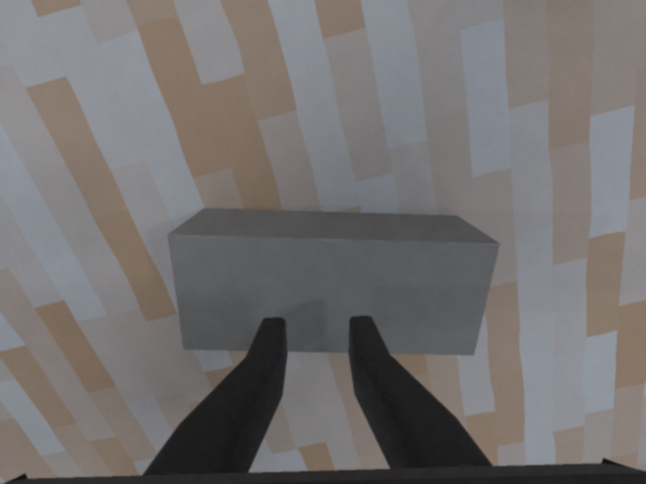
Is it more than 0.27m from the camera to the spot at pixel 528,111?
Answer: no
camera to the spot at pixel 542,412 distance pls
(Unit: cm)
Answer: 18.5cm
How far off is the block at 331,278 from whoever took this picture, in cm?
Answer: 11.2cm
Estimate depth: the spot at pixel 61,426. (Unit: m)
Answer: 0.184m
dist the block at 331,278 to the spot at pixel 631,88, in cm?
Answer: 14.0cm
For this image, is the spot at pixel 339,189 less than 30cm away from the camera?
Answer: yes
